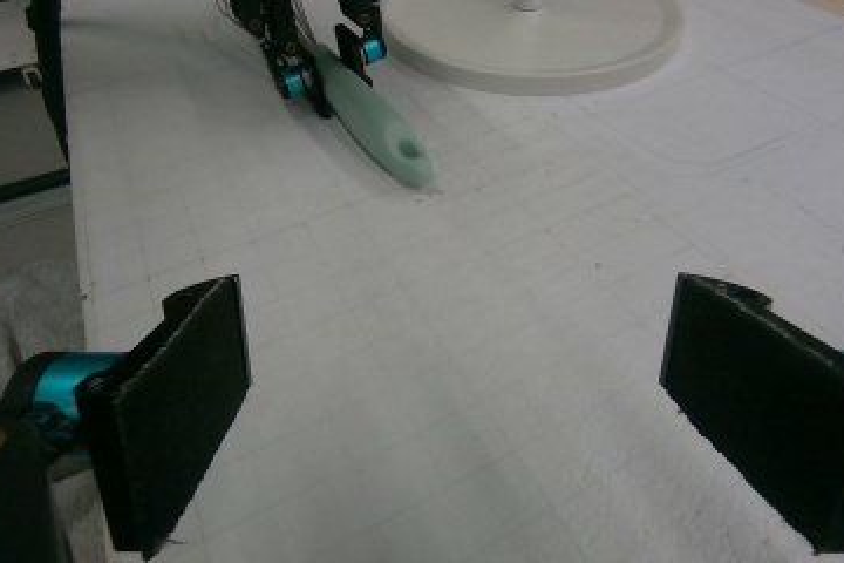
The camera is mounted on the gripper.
In the real world, how wide is the mint-green handle at (385, 134) (centimetres)? Tell me briefly. -> It measures about 2 cm.
